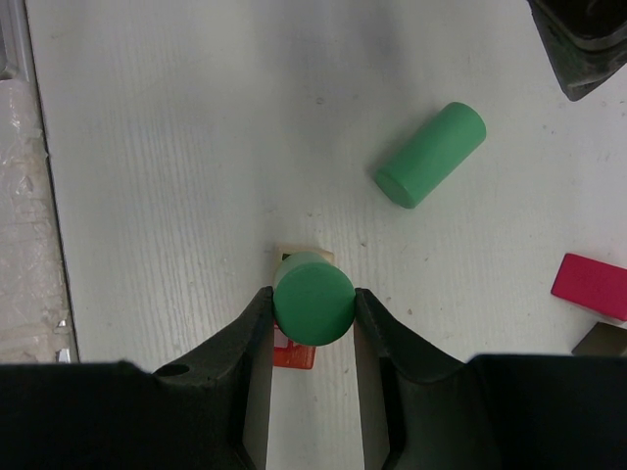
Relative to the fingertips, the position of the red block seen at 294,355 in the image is lower.
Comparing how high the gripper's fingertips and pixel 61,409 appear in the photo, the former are higher.
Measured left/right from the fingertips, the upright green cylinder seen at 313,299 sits 0.1 cm left.
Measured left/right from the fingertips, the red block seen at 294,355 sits 1.2 cm left.
